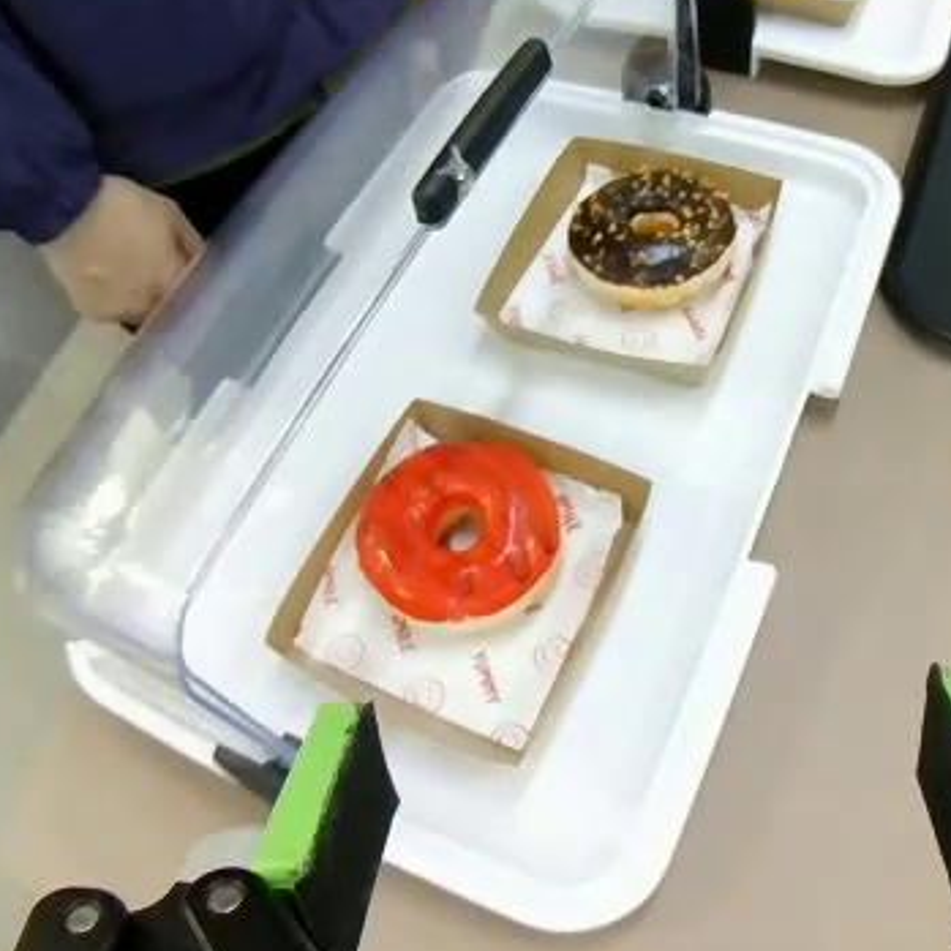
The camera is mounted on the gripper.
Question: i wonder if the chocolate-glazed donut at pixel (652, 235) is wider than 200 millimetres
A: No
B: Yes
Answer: A: No

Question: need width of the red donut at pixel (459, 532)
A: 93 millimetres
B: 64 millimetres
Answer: A: 93 millimetres

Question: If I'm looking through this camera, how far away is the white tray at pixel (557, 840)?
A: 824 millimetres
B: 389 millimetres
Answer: B: 389 millimetres

